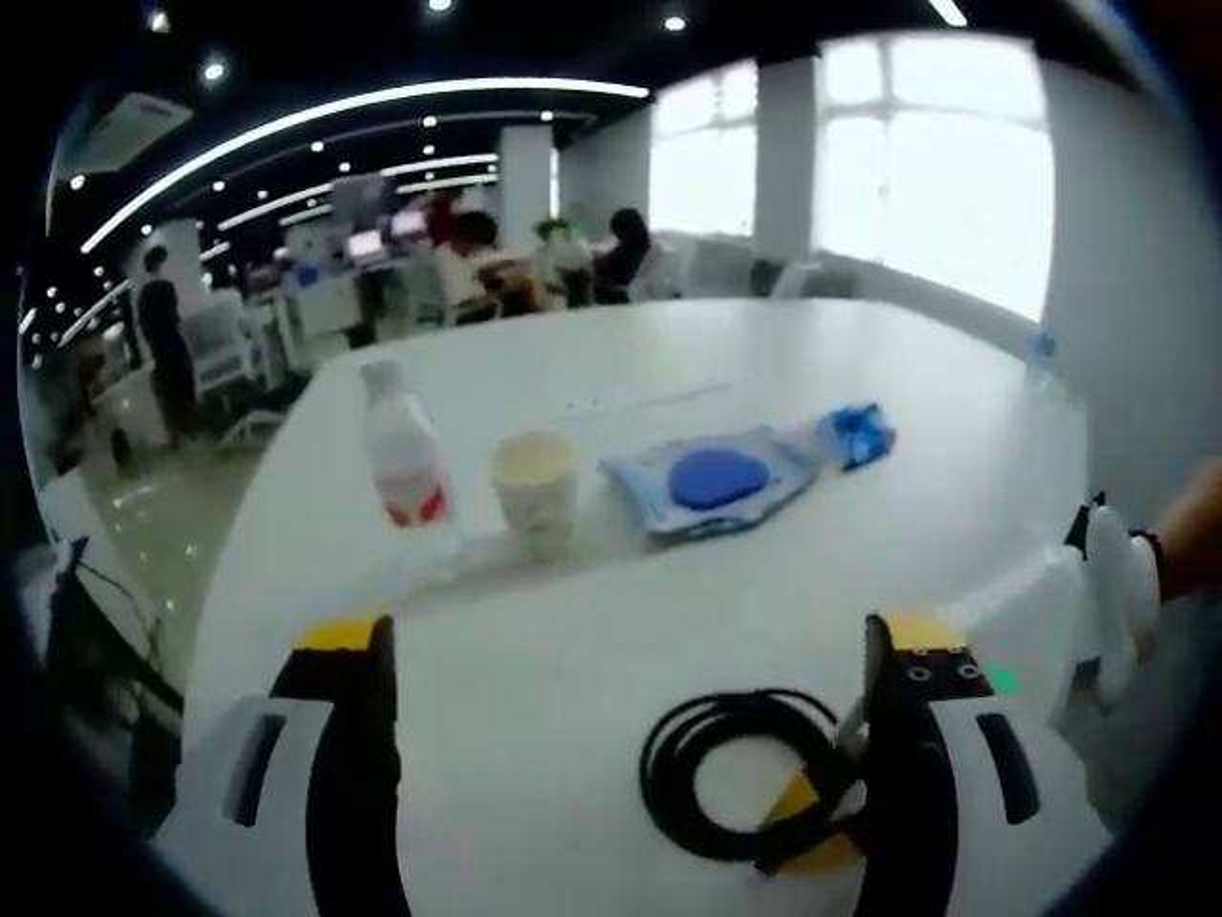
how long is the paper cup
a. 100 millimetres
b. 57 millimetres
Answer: a. 100 millimetres
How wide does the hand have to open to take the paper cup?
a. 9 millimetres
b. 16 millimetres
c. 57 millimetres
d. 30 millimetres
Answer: c. 57 millimetres
